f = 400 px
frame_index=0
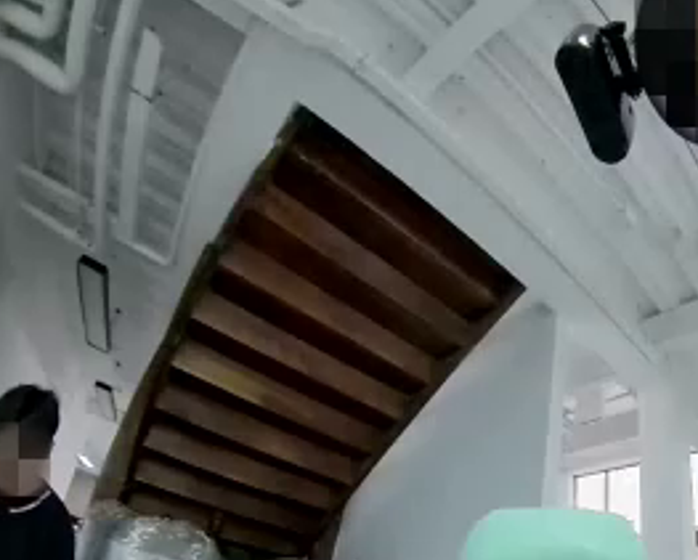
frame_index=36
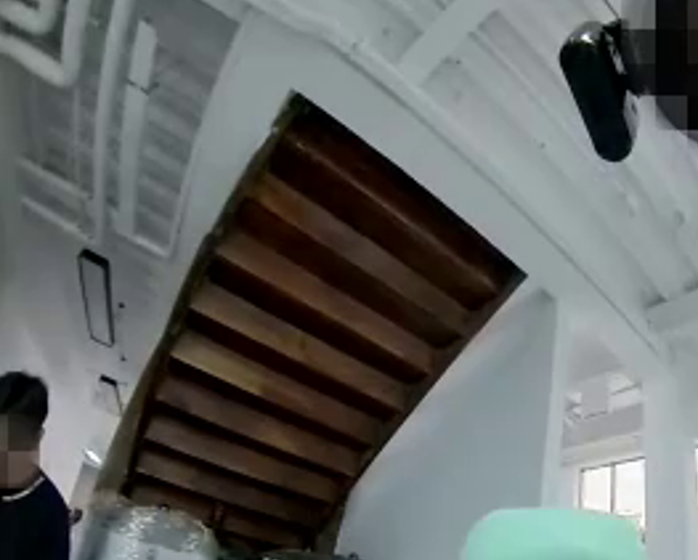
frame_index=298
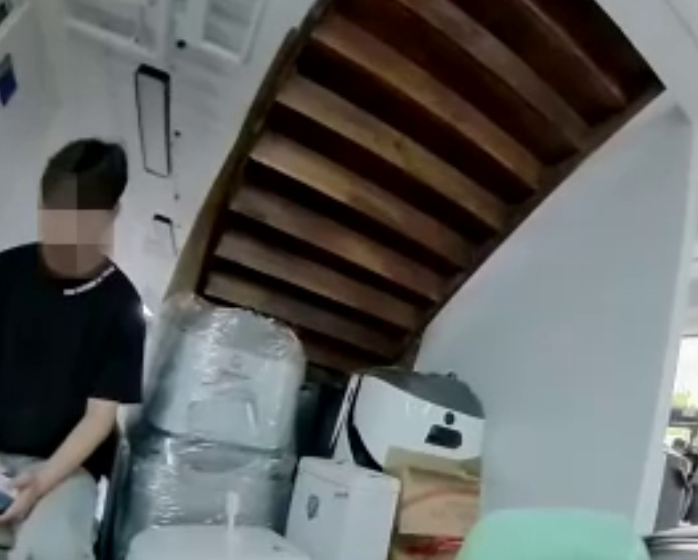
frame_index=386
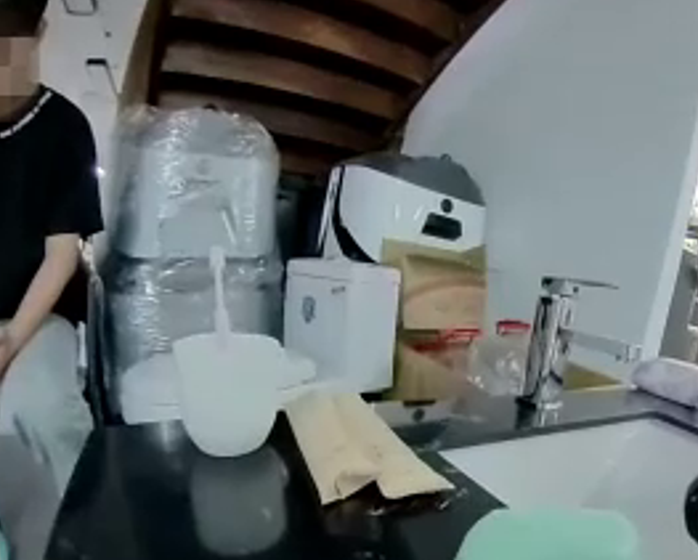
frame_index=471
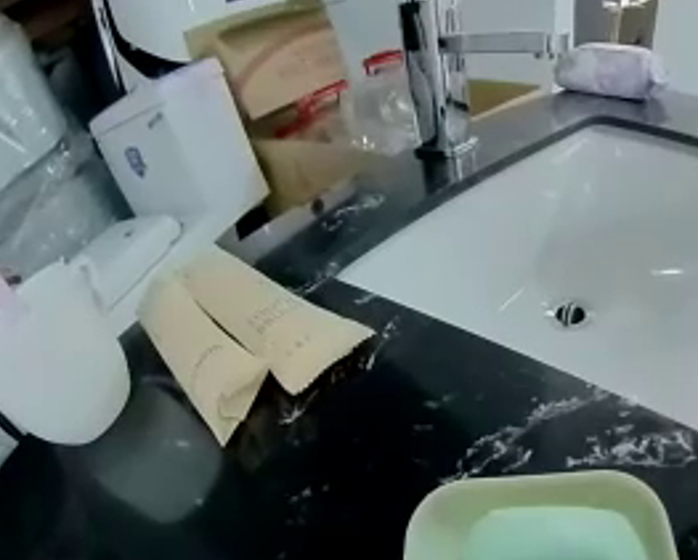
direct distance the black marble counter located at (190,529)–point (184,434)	0.06 m
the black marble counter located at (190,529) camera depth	0.17 m
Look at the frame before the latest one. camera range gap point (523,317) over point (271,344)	1.06 m
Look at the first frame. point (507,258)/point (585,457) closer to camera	point (507,258)
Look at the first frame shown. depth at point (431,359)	2.16 m
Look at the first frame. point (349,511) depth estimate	2.32 m
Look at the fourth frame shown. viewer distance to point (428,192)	1.44 m
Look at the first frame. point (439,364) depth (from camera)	2.13 m
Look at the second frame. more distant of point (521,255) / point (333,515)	point (333,515)
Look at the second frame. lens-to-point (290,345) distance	2.11 m
